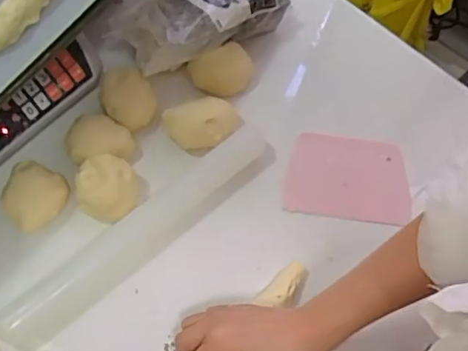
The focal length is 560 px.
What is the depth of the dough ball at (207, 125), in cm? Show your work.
Edges: (169, 137), (236, 110)
True size ≈ 7.5 cm
Apparent size = √((236 − 169)² + (137 − 110)²) = 72 px
Depth = focal length × true size ÷ apparent size = 560 × 7.5 ÷ 72 = 58.3 cm
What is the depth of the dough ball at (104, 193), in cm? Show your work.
Edges: (108, 154), (109, 223)
True size ≈ 6.9 cm
Apparent size = √((109 − 108)² + (223 − 154)²) = 69 px
Depth = focal length × true size ÷ apparent size = 560 × 6.9 ÷ 69 = 56.0 cm
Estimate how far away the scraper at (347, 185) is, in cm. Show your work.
Edges: (286, 170), (409, 187)
True size ≈ 13.0 cm
Apparent size = √((409 − 286)² + (187 − 170)²) = 124 px
Depth = focal length × true size ÷ apparent size = 560 × 13.0 ÷ 124 = 58.7 cm
